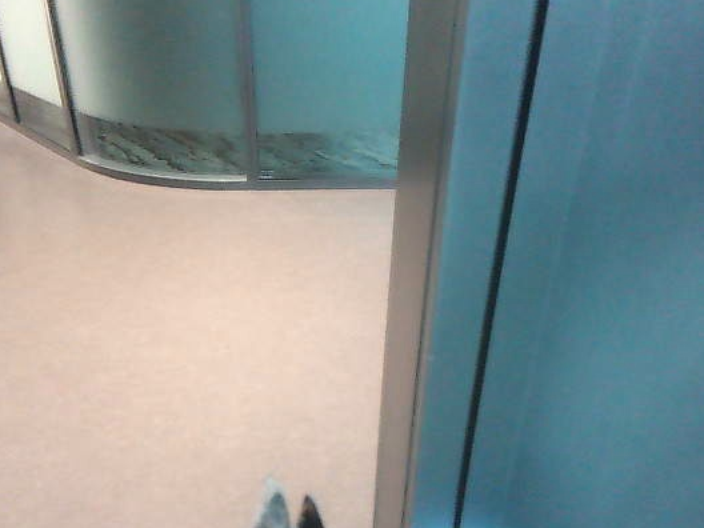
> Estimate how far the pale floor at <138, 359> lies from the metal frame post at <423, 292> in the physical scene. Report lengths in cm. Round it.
147 centimetres
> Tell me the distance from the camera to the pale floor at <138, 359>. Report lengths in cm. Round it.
160 centimetres
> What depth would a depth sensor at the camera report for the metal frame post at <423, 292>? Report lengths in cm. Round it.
28 centimetres
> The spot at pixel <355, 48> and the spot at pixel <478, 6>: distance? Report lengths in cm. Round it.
244 centimetres
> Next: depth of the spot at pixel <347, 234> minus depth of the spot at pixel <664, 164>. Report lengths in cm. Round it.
206 centimetres
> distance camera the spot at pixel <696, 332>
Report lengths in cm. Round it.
30 centimetres
